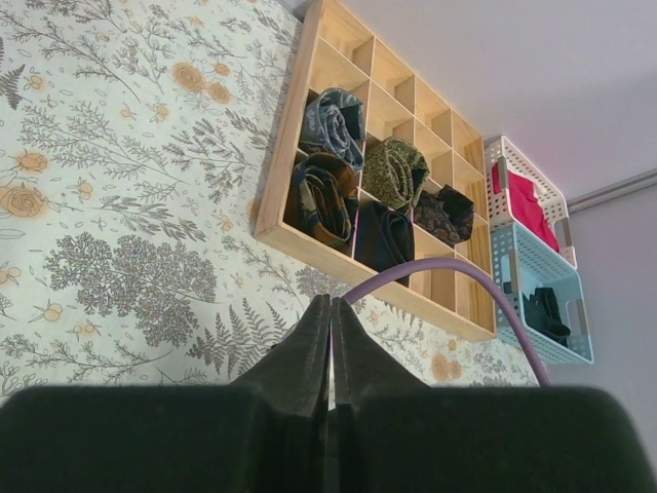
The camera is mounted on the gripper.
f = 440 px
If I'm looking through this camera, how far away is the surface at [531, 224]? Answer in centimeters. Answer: 96 centimeters
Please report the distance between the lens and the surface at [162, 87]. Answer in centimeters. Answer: 50 centimeters
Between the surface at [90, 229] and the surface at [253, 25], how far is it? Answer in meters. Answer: 0.39 meters
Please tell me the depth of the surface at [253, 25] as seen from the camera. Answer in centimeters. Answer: 63 centimeters
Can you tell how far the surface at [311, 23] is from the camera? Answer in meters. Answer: 0.68 meters
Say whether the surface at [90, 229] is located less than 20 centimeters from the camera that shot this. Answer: no
